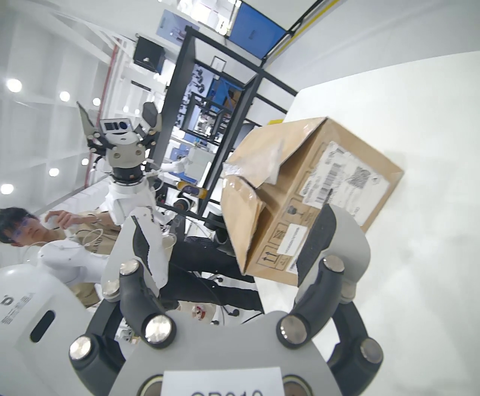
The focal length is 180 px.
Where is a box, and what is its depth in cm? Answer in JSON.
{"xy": [317, 162], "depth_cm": 23.1}
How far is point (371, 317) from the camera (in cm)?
23.5
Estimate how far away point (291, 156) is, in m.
0.260
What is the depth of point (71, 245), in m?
0.526
